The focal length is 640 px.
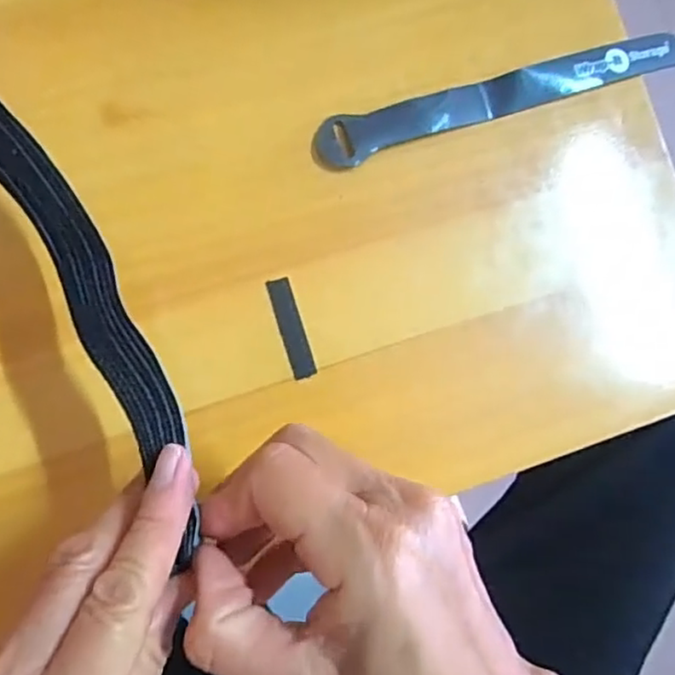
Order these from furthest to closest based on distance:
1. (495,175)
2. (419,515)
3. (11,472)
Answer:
(495,175), (11,472), (419,515)

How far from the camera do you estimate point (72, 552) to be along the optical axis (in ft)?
0.616

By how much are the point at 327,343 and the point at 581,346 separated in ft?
0.407

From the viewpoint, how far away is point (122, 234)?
28.2 centimetres

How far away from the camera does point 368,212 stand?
303mm

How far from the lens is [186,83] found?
0.979 feet

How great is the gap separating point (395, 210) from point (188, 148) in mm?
102

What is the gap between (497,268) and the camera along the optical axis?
1.023 feet

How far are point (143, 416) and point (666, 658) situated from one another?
1.806 m

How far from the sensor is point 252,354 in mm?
292

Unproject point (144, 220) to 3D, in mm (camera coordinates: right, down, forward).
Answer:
(-88, -53, 286)

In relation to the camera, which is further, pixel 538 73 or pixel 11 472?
pixel 538 73

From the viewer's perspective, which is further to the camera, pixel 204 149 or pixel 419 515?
pixel 204 149

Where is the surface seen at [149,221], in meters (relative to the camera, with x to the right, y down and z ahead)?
(-0.085, -0.053, 0.286)

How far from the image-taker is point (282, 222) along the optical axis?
0.977 feet

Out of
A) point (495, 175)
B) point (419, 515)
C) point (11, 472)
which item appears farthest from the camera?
point (495, 175)

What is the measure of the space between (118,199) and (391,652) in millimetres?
215

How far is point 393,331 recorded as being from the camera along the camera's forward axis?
11.94 inches

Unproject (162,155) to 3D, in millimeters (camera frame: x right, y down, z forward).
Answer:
(-81, -85, 292)

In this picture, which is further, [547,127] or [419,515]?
[547,127]

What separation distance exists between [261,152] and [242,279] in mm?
62

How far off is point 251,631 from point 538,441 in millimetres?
176

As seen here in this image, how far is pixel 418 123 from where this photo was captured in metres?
0.308
